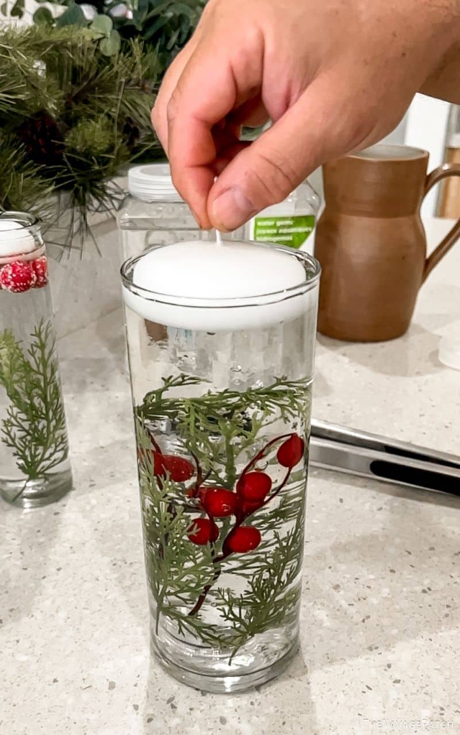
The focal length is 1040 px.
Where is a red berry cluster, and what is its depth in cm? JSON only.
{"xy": [227, 498], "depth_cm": 48.5}
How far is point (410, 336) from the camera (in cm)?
95.0
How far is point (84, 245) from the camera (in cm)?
92.8
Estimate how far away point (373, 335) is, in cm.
92.5
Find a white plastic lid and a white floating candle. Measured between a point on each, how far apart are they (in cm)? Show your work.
White plastic lid: pixel (152, 183), depth: about 77.9 cm
White floating candle: pixel (218, 286), depth: about 45.6 cm
Difference across the image: about 11.6 cm
Depth difference = 77.9 - 45.6 = 32.3 cm
Distance = sqrt(difference across the image^2 + depth difference^2) = sqrt(11.6^2 + 32.3^2) = 34.3 cm
